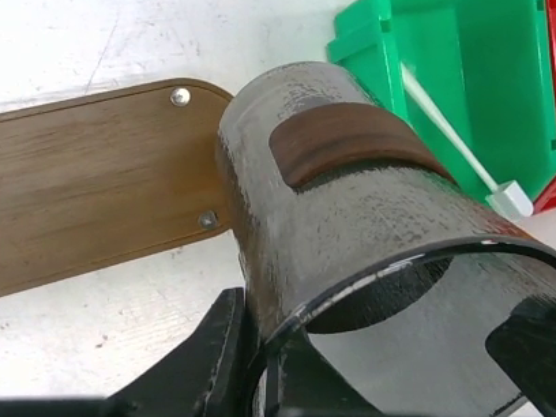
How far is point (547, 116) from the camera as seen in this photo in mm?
351

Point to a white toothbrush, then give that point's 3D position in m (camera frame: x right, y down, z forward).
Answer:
(453, 136), at (0.122, -0.049, 0.376)

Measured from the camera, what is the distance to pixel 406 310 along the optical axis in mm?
166

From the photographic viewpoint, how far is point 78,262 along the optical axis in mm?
319

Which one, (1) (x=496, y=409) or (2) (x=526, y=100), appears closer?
(1) (x=496, y=409)

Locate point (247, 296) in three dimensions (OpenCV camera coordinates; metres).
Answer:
(-0.008, 0.022, 0.134)

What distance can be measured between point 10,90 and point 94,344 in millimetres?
167

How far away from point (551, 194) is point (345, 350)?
305 mm

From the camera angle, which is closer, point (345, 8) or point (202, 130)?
point (202, 130)

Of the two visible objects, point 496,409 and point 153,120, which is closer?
point 496,409

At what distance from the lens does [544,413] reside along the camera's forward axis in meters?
0.130

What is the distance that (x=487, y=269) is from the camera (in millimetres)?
142

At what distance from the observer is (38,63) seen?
33.2cm

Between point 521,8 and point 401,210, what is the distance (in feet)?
0.990

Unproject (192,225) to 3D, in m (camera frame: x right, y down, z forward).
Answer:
(-0.054, 0.011, 0.338)

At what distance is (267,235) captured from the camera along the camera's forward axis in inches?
5.15

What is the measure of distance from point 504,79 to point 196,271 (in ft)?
0.827

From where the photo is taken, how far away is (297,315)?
10.0cm

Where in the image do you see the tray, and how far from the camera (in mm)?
[10, 211], 307 mm
